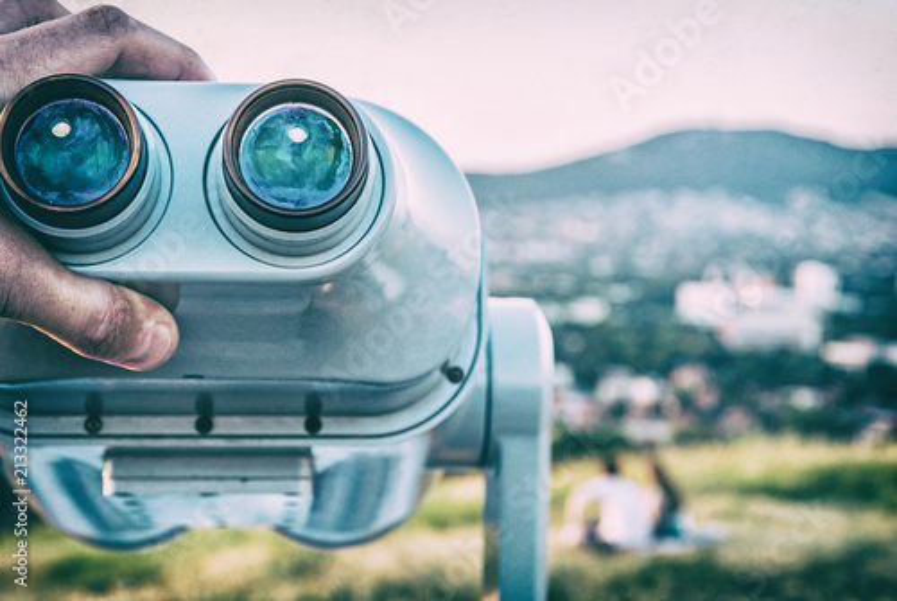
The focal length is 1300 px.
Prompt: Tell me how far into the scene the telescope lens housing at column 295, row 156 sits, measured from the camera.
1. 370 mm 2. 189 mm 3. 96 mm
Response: 1. 370 mm

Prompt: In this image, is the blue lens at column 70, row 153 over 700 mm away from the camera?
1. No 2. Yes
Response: 1. No

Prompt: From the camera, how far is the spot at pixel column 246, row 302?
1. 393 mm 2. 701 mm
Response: 1. 393 mm

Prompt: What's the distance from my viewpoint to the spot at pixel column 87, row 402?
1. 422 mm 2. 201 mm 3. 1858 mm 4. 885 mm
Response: 1. 422 mm

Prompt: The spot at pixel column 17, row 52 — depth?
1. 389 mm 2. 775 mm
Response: 1. 389 mm

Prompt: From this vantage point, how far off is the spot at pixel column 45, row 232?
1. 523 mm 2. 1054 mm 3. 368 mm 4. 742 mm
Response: 3. 368 mm

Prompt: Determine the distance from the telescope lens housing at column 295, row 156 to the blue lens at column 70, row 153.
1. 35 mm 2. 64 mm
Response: 2. 64 mm

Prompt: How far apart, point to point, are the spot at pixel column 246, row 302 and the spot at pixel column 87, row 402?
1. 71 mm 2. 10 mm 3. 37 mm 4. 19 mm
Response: 1. 71 mm

